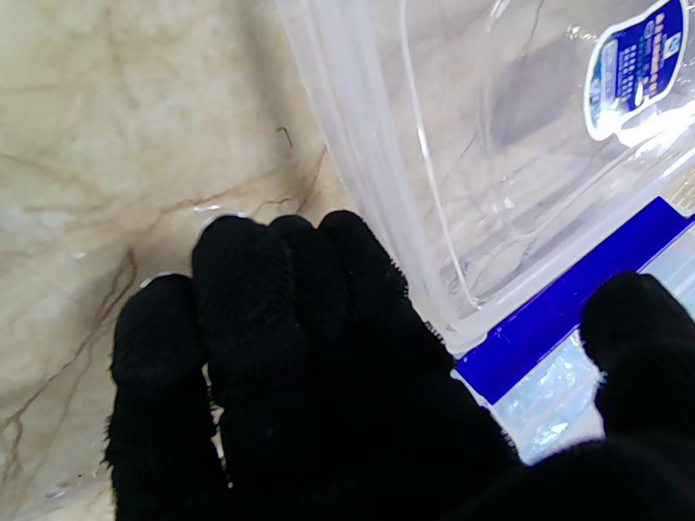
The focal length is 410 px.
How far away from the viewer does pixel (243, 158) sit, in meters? 0.114 m
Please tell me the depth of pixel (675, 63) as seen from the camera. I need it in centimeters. 20.1 cm
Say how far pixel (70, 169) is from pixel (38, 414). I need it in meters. 0.079 m
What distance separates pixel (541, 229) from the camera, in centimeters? 22.6 cm
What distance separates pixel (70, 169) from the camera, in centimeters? 9.5 cm
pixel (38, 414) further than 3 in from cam yep
